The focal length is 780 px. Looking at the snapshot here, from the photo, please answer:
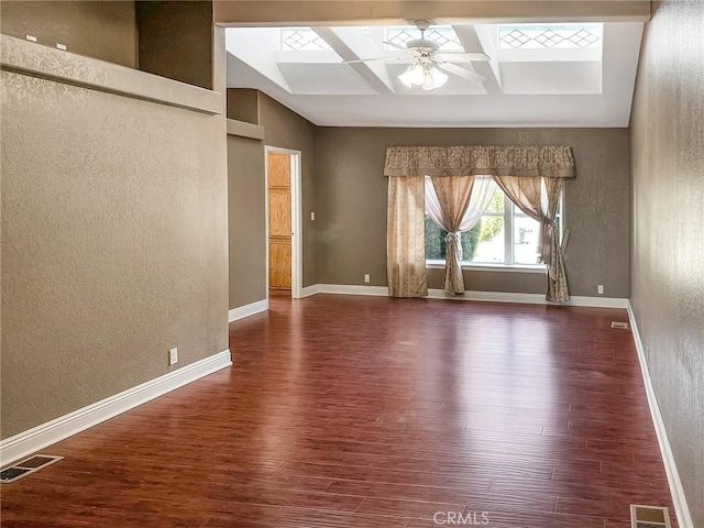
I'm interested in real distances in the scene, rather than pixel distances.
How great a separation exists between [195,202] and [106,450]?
7.61 feet

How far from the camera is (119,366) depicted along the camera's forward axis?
5.29m

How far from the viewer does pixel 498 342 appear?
780cm

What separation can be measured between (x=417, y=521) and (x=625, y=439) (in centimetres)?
180

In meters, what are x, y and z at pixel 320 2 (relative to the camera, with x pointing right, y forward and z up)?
(-0.24, 6.12, 2.04)

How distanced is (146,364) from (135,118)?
68.5 inches

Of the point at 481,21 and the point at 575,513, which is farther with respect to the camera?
the point at 481,21

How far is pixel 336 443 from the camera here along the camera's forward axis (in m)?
4.60

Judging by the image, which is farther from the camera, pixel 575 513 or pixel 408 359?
pixel 408 359

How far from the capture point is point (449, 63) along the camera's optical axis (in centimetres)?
713

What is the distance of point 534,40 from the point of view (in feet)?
28.0

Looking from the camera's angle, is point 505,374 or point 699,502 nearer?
point 699,502

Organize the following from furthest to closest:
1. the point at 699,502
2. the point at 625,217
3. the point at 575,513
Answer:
the point at 625,217 > the point at 575,513 > the point at 699,502

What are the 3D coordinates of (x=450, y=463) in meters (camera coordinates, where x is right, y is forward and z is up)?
(0.53, 4.24, -1.08)

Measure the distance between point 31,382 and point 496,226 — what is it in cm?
775

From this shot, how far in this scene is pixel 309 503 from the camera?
368 cm

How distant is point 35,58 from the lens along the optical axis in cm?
436

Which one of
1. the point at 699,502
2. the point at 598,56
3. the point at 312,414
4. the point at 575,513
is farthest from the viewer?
the point at 598,56

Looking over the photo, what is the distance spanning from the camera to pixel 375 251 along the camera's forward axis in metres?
11.6

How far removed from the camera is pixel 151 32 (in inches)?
252

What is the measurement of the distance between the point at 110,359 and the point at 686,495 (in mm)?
3590

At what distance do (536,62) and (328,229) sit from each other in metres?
4.35

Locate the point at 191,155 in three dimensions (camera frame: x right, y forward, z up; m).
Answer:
(-1.25, 6.13, 0.85)
